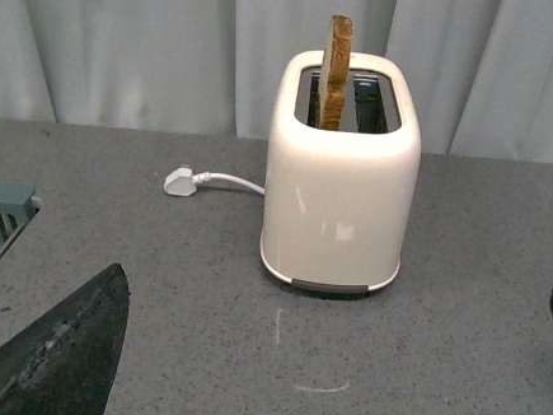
<question>what is distance of the spot at (115, 93) to the camera</question>
<answer>Approximately 0.72 m</answer>
<question>How far from the camera would you say the spot at (164, 126) is?</question>
<answer>Approximately 0.74 m</answer>
<question>Work out how much farther the spot at (254, 63) lies from the camera than the spot at (301, 362) does.</question>
<answer>Approximately 0.24 m</answer>
<question>Estimate how far from the lens the spot at (471, 274) is.</question>
<answer>Approximately 0.51 m</answer>
<question>Looking at this photo, what's the depth of the spot at (347, 378)?</question>
<answer>Approximately 0.41 m</answer>
